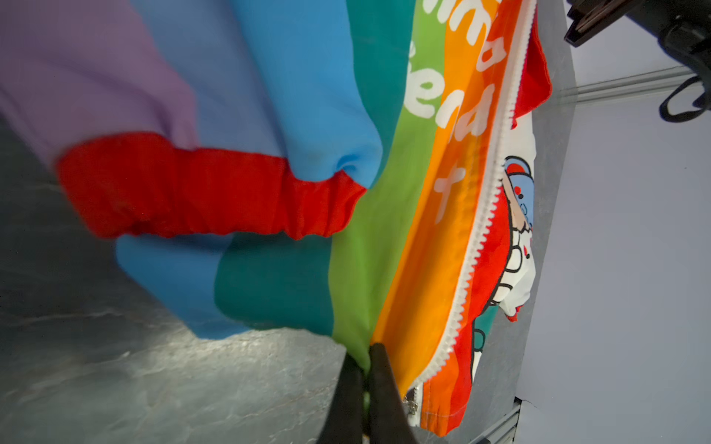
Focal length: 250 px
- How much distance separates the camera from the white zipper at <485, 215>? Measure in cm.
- Maybe 10.9 cm.
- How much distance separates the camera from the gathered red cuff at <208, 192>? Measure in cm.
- Maybe 8.7 cm.
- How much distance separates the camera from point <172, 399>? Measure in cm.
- Maybe 11.2 cm.
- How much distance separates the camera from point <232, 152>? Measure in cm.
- Maybe 8.9 cm.
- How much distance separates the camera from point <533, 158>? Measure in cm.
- Maybe 29.2 cm.
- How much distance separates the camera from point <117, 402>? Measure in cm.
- Maybe 9.9 cm.
